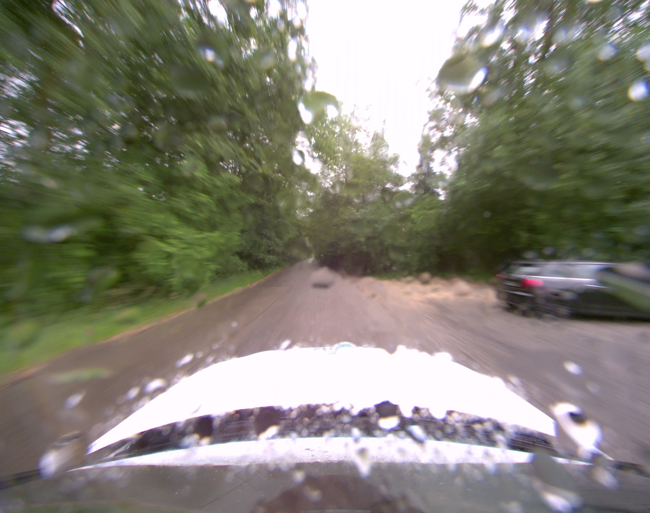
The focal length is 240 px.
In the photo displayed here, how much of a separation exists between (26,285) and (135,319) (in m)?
1.95

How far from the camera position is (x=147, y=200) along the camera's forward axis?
6278 millimetres

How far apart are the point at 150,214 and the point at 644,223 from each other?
1751 centimetres

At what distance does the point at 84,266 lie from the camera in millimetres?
6148

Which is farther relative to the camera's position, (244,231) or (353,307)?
(244,231)

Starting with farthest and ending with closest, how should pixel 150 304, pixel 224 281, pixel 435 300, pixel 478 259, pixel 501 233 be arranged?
pixel 478 259, pixel 501 233, pixel 224 281, pixel 435 300, pixel 150 304

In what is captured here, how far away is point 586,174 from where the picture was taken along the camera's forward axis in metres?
10.0

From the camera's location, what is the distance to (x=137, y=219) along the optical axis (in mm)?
5705

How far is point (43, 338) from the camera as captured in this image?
403cm

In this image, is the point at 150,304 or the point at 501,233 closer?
the point at 150,304

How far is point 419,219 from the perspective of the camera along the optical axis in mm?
16068

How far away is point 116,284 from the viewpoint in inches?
286

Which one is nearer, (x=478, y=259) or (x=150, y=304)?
(x=150, y=304)

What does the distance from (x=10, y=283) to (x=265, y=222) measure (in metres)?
14.8

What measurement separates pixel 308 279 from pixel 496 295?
10702 millimetres

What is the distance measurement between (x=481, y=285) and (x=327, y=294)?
26.9 feet

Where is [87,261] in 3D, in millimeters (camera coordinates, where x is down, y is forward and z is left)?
(125, 5165, 5147)

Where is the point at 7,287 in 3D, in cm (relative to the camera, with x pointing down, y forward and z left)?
(59, 445, 590)

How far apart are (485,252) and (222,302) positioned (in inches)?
758

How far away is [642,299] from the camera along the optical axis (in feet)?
18.1

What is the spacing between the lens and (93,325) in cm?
504

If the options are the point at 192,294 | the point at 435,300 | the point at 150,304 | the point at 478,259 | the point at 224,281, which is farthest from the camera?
the point at 478,259

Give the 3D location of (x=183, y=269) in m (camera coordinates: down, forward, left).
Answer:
(0.39, 6.58, 3.94)
